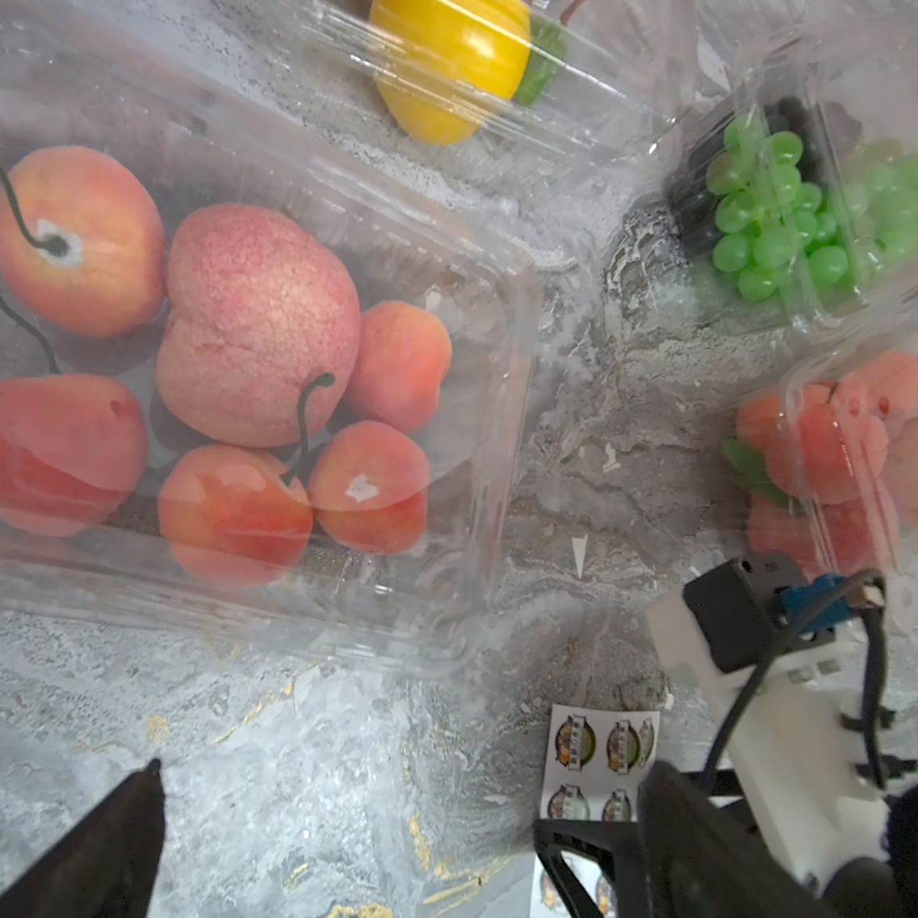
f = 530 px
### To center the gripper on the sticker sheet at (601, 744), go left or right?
right

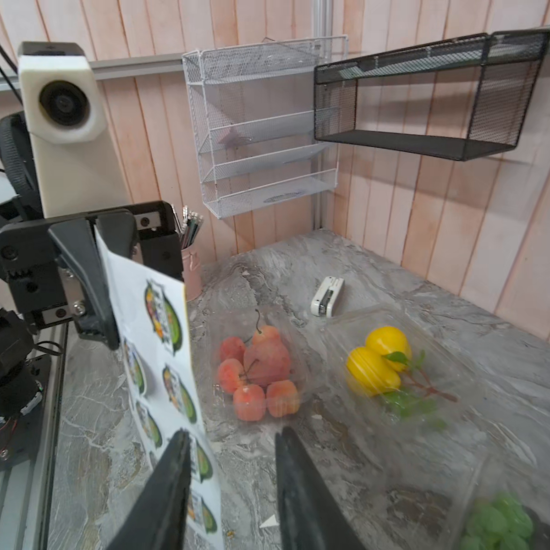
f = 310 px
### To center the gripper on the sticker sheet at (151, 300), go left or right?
left

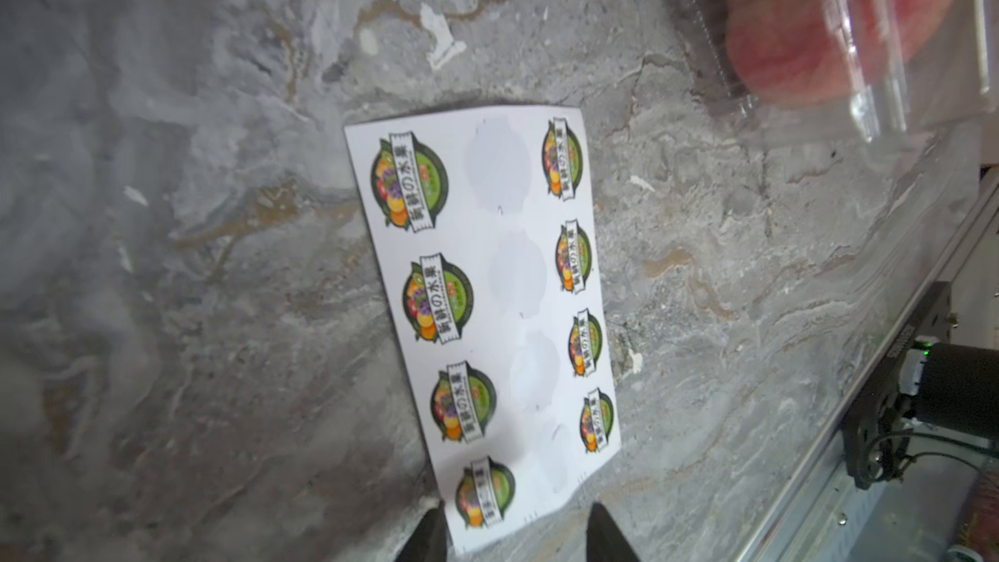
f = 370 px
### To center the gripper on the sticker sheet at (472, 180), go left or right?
left

